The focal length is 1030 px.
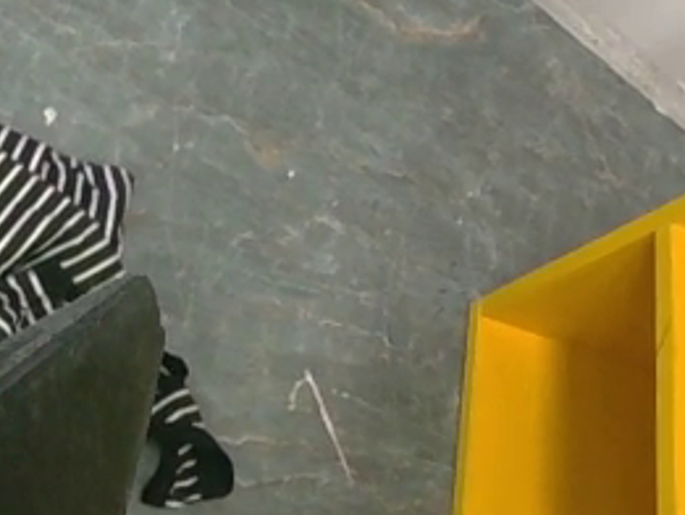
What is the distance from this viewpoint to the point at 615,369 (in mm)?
669

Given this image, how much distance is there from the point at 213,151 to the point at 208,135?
0.40 inches

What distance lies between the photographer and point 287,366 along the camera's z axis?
59.8 cm

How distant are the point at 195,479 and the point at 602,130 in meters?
0.421

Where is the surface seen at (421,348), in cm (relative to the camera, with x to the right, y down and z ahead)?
(5.0, 5.6, 64.4)

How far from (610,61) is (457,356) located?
0.303 meters

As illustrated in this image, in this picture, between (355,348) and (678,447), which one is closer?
(678,447)

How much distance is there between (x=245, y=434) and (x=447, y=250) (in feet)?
0.609

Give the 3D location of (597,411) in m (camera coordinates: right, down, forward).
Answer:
(0.164, 0.098, 0.653)

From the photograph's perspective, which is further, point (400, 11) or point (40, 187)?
point (400, 11)

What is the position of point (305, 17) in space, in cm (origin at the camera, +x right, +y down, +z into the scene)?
(-2.4, -16.1, 68.1)

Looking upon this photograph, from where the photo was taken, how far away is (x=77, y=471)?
0.125 meters

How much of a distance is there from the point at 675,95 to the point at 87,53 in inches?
18.50

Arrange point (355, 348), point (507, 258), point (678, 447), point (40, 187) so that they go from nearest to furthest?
point (678, 447)
point (40, 187)
point (355, 348)
point (507, 258)

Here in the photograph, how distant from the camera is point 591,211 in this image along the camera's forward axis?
2.459 ft

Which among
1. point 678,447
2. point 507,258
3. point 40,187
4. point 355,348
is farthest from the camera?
point 507,258

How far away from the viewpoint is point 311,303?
2.025 ft

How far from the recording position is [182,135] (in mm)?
613

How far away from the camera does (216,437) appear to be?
0.567 metres

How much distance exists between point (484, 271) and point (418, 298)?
58 millimetres

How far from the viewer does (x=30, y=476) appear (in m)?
0.112

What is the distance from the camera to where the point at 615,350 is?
660 mm
